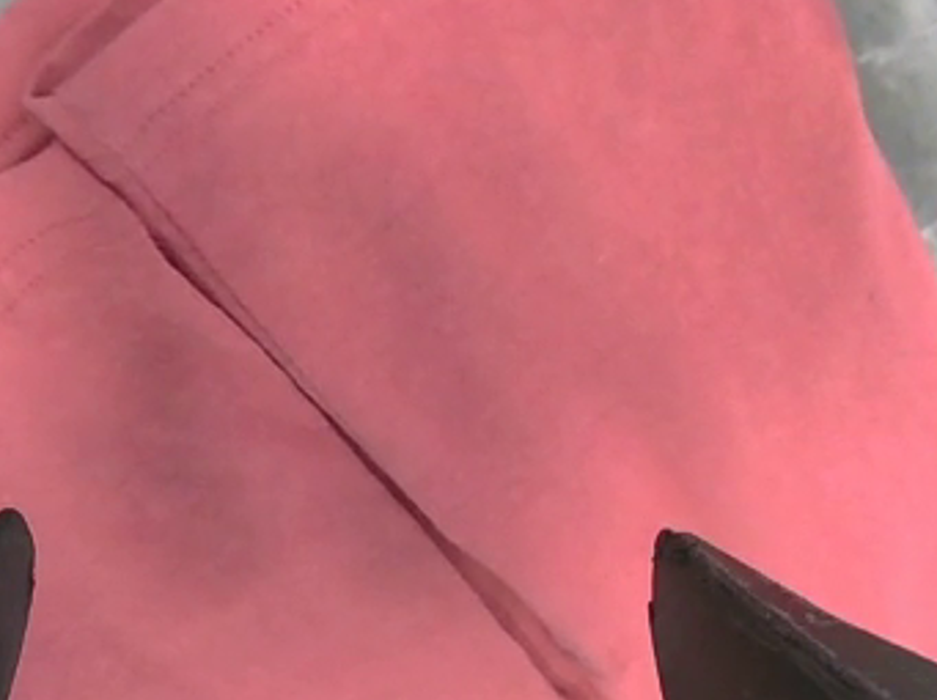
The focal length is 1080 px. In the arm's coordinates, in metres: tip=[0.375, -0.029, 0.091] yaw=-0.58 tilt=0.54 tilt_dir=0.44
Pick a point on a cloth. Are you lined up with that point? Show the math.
Cloth: pixel (405, 234)
Spot straight below the gripper: (239, 354)
Gap right in the picture ≈ 0.034 m
Gap up in the picture ≈ 0.022 m
Picture right, in the arm's axes = (cos(yaw), sin(yaw)) = (cos(-0.58), sin(-0.58)) = (0.836, -0.548)
Picture up, in the arm's axes = (-sin(yaw), cos(yaw)) = (0.548, 0.836)
Move = gap right × picture right + gap up × picture up = 0.034 × (0.836, -0.548) + 0.022 × (0.548, 0.836) = (0.040, 0.000) m
Goal = tip + move = (0.375, -0.029) + (0.040, 0.000) = (0.415, -0.029) m
Length of the move = √(0.040² + 0.000²) = 0.040 m
Lined up (within 0.02 m)? 0.040 ≥ 0.02, so no
